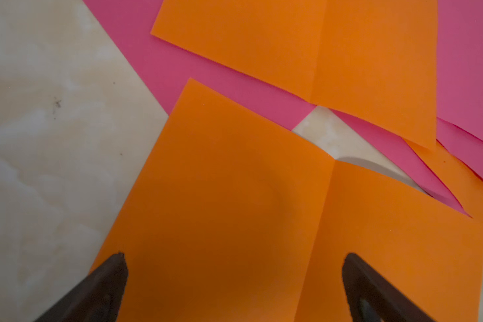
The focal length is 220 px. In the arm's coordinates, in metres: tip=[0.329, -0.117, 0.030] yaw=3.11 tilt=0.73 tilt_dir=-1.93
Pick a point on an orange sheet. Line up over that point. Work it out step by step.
Orange sheet: pixel (229, 189)
Where the gripper would land: (226, 258)
Offset right in the picture ≈ 0.001 m
Offset up in the picture ≈ 0.032 m
Picture right, in the arm's axes = (cos(yaw), sin(yaw)) = (cos(3.11), sin(3.11)) = (-1.000, 0.032)
Picture up, in the arm's axes = (-sin(yaw), cos(yaw)) = (-0.032, -1.000)
Move = offset right × picture right + offset up × picture up = 0.001 × (-1.000, 0.032) + 0.032 × (-0.032, -1.000) = (-0.002, -0.032) m
New position = tip + move = (0.329, -0.117) + (-0.002, -0.032) = (0.327, -0.149) m
Length of the move = √((-0.002)² + (-0.032)²) = 0.032 m
Lined up before the move (within 0.02 m)? 0.032 ≥ 0.02, so no
